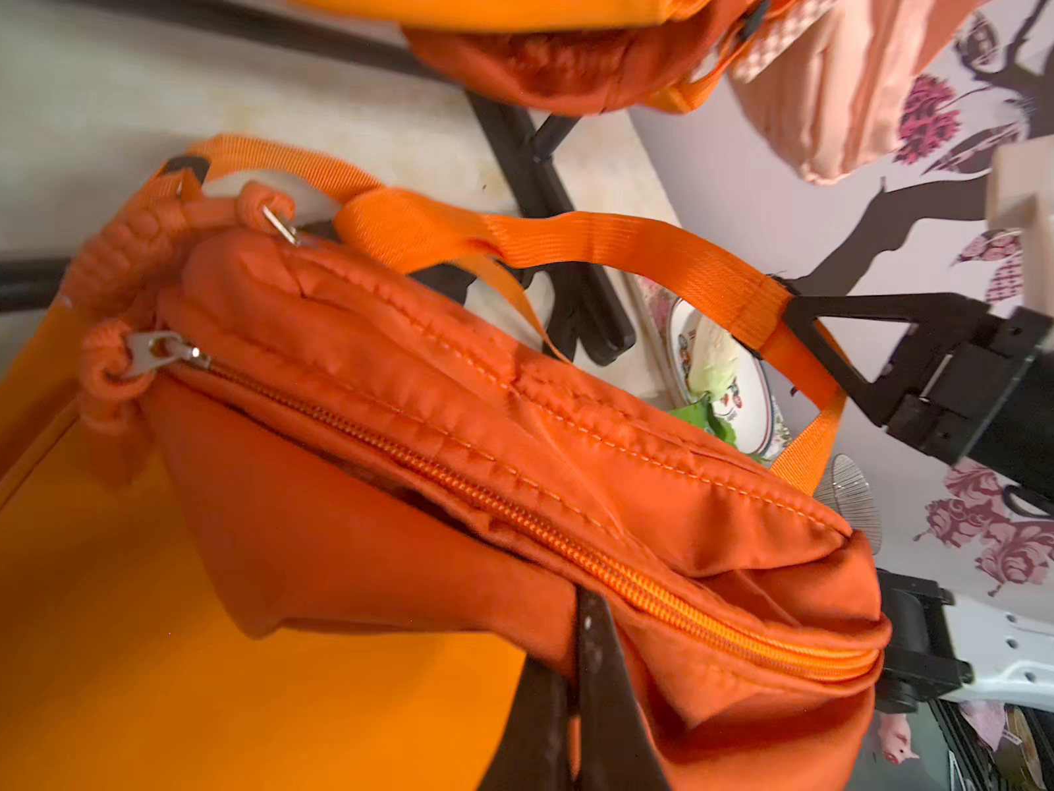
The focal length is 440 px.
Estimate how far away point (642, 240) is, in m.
0.30
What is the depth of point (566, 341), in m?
0.39
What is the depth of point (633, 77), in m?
0.19
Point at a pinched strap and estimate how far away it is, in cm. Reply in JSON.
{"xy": [404, 229], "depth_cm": 25.4}
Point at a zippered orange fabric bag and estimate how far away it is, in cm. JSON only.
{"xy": [413, 476], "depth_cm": 10.6}
